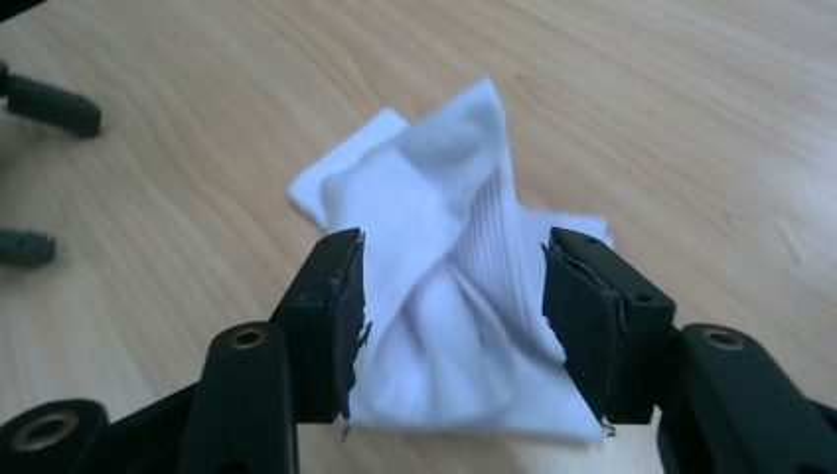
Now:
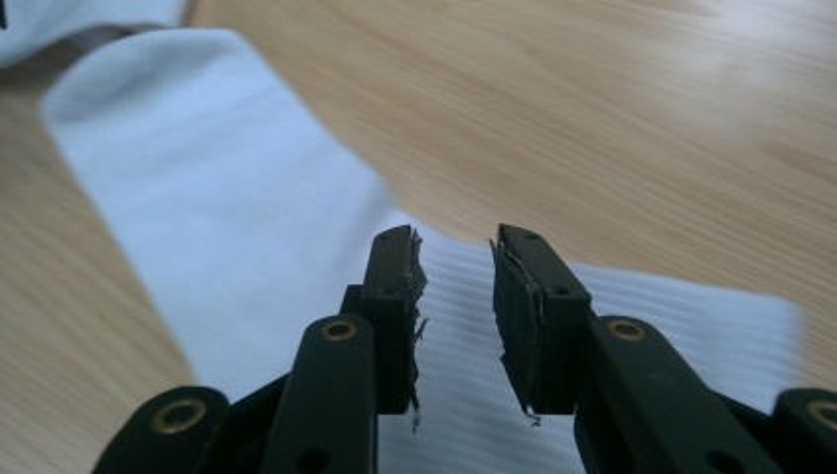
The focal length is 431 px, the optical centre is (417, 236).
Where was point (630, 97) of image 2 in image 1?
out of view
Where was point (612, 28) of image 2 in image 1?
out of view
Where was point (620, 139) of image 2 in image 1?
out of view
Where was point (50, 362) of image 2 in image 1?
out of view
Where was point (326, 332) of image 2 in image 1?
on the gripper
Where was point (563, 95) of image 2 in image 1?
out of view
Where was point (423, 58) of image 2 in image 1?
out of view
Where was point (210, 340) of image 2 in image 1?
out of view
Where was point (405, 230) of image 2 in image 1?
on the gripper
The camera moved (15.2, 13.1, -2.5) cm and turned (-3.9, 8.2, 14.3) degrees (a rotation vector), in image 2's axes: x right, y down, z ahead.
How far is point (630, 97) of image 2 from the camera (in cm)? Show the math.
In image 1: out of view, so can't triangulate
Depth ≈ 15.9 cm
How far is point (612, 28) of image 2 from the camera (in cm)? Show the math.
In image 1: out of view, so can't triangulate
Depth ≈ 17.3 cm
